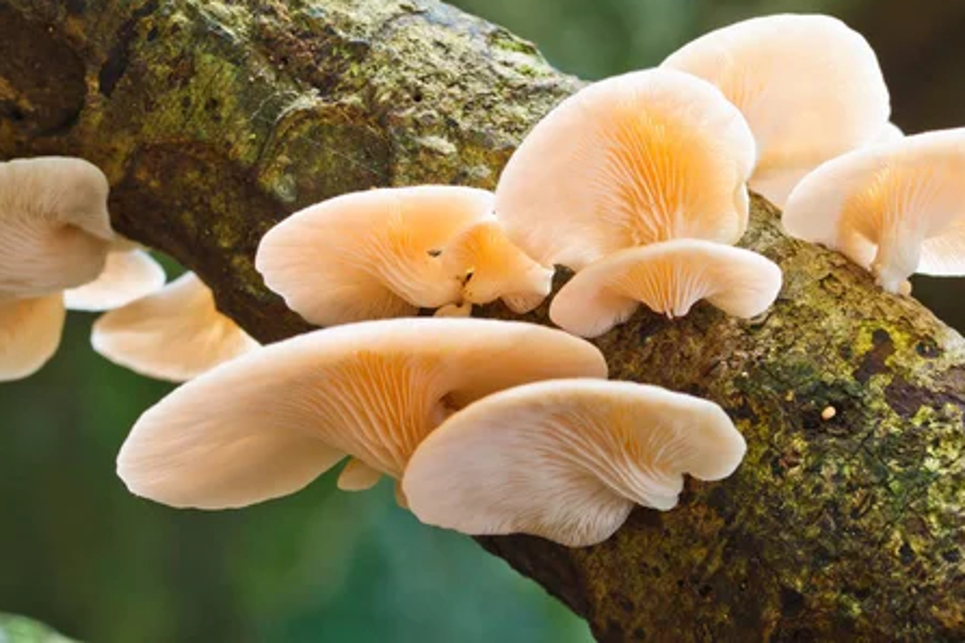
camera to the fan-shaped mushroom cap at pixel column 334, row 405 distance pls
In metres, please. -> Its depth is about 0.268 metres.
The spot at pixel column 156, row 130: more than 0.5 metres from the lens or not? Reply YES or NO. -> NO
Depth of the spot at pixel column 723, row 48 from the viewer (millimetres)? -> Maybe 289 millimetres.
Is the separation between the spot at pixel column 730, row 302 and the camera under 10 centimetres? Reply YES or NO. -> NO
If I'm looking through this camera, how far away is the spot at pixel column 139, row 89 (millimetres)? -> I'd say 312 millimetres.
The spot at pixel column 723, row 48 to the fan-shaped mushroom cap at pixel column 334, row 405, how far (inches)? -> About 3.4 inches apart.
